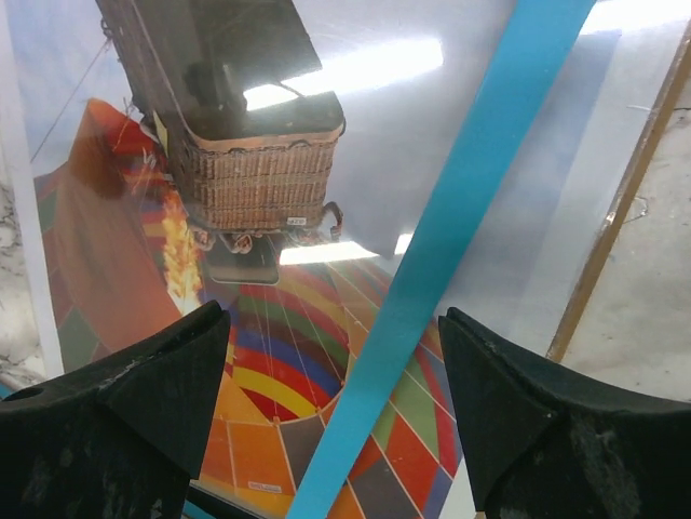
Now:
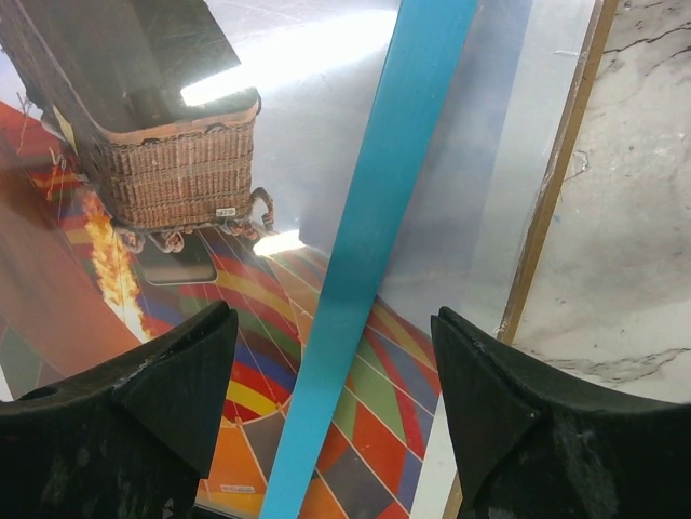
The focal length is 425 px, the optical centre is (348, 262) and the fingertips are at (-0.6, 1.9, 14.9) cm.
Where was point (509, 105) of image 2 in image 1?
[578, 149]
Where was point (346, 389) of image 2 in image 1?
[388, 402]
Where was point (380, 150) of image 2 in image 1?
[457, 179]
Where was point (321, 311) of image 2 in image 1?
[378, 325]
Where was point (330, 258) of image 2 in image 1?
[395, 273]
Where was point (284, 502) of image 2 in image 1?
[312, 506]
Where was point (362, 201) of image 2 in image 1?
[433, 224]
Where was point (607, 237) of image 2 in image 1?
[659, 280]
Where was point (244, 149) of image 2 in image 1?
[323, 166]
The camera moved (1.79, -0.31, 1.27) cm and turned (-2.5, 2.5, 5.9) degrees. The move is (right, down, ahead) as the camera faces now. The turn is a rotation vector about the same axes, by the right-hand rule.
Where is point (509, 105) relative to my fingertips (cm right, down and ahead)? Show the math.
Match in image 1: (578, 149)
Lens distortion: small
Without the rotation = (578, 149) rotated by (2.5, -2.5, -5.9) degrees = (544, 110)
Parallax in x = 544 − 509 = 35 px
Pixels from centre = 544 − 348 = 196 px
Depth = (focal length × move right − pixels from centre × move ahead) ÷ parallax = (425 × 1.79 − 196 × 1.27) ÷ 35 = (760.75 − 248.92) ÷ 35 = 511.83 ÷ 35 = 14.6 cm
Right of the camera = (x − centre x) × depth ÷ focal length = (509 − 348) × 14.6 ÷ 425 = 5.5 cm
Down from the camera = (y − centre y) × depth ÷ focal length = (105 − 262) × 14.6 ÷ 425 = -5.4 cm
From the fingertips = (right, down, depth) − fingertips = (5.5, -5.4, 14.6) − (-0.6, 1.9, 14.9) = (6.1, -7.3, -0.3) cm
Between the fingers? no
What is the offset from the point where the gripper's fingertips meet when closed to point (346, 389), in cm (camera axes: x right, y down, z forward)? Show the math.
Match in image 1: (388, 402)
Lens distortion: small
Without the rotation = (388, 402) rotated by (2.5, -2.5, -5.9) degrees = (382, 377)
Parallax in x = 382 − 346 = 36 px
Pixels from centre = 382 − 348 = 34 px
Depth = (focal length × move right − pixels from centre × move ahead) ÷ parallax = (425 × 1.79 − 34 × 1.27) ÷ 36 = (760.75 − 43.18) ÷ 36 = 717.57 ÷ 36 = 19.9 cm
Right of the camera = (x − centre x) × depth ÷ focal length = (346 − 348) × 19.9 ÷ 425 = -0.1 cm
Down from the camera = (y − centre y) × depth ÷ focal length = (389 − 262) × 19.9 ÷ 425 = 5.9 cm
From the fingertips = (right, down, depth) − fingertips = (-0.1, 5.9, 19.9) − (-0.6, 1.9, 14.9) = (0.5, 4.0, 5.0) cm
Between the fingers? no
